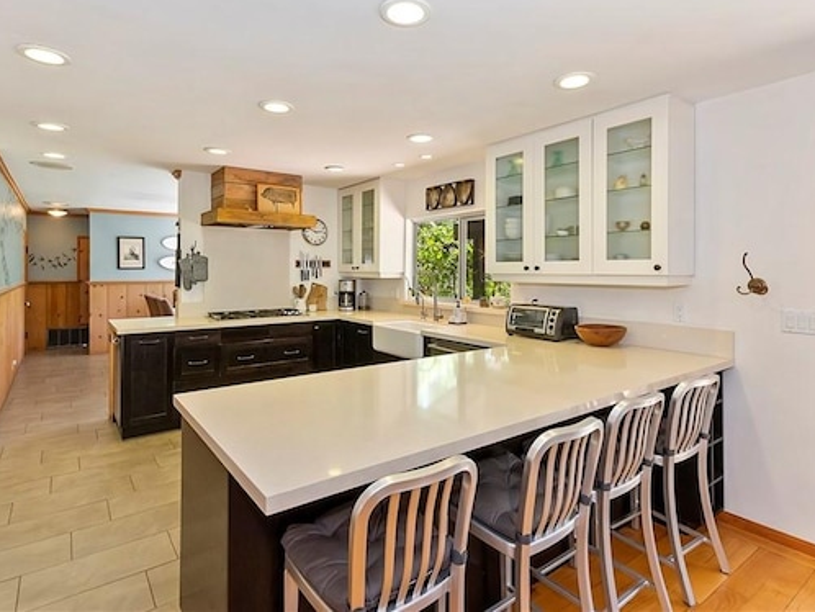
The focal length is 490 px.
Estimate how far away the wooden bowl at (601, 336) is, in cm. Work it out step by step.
Endpoints: (575, 330), (627, 332)
True size: about 31.3 cm
Apparent size = sqrt((627 - 575)^2 + (332 - 330)^2) = 52 px
Distance = focal length * true size / apparent size = 490 * 31.3 / 52 = 294.9 cm
